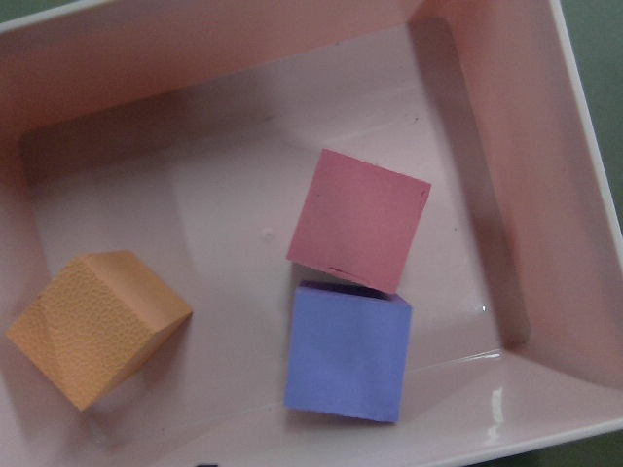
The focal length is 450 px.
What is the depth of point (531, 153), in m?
0.239
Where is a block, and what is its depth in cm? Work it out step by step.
Pixel: (107, 311)
Opposite edges: (45, 373), (149, 269)
Apparent span = √((149 - 45)² + (373 - 269)²) = 147 px
Real span ≈ 8.3 cm
Depth = focal length · real span / apparent span = 450 · 8.3 / 147 = 25.4 cm
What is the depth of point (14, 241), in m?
0.283
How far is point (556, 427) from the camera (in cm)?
19.9
